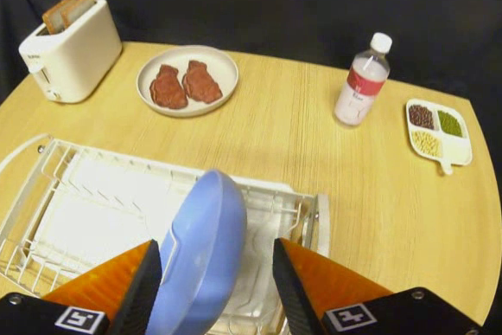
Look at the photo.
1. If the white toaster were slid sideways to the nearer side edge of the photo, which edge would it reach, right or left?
Left
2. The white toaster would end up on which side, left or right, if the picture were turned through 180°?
Right
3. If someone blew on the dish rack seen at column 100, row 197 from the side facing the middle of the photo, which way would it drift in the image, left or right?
Left
